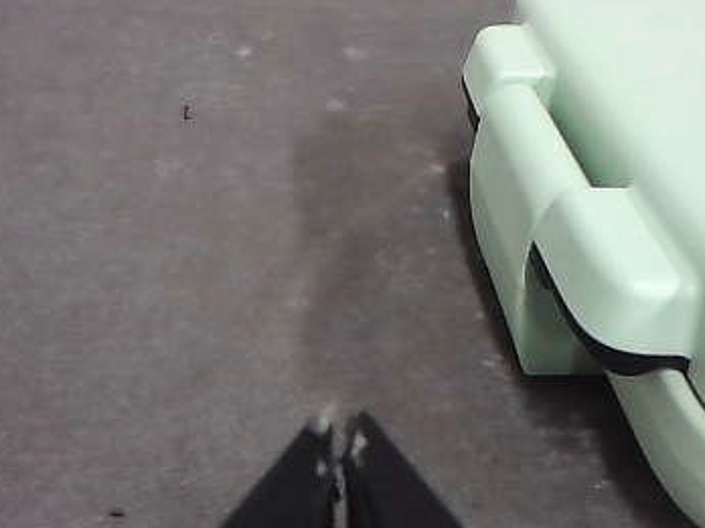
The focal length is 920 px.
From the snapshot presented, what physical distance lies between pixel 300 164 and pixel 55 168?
0.108 meters

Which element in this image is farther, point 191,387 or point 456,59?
point 456,59

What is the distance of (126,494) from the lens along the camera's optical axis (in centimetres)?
25.9

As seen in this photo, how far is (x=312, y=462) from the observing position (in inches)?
4.10

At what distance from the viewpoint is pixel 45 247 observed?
0.352 meters

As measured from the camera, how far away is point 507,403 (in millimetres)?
299

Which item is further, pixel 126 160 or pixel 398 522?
pixel 126 160

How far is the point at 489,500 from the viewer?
10.50 inches

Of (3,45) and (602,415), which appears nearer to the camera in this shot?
(602,415)

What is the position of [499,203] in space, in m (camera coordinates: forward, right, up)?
(0.313, 0.050, 0.021)

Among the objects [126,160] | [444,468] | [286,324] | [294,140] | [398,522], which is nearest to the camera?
[398,522]

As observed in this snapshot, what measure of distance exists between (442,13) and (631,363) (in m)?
0.407

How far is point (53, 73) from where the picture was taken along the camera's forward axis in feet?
1.576

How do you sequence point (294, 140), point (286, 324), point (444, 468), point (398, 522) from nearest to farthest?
point (398, 522), point (444, 468), point (286, 324), point (294, 140)

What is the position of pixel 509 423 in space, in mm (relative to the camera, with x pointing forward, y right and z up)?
(292, 49, -50)

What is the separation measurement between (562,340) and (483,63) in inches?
4.40

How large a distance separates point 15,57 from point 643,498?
39.2cm

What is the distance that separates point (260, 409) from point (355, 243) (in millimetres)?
101

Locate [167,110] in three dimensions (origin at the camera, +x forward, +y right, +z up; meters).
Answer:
(0.456, -0.093, 0.077)

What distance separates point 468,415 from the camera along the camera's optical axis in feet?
0.965

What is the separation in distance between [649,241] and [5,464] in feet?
0.617

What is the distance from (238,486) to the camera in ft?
0.870

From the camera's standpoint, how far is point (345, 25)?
22.29 inches
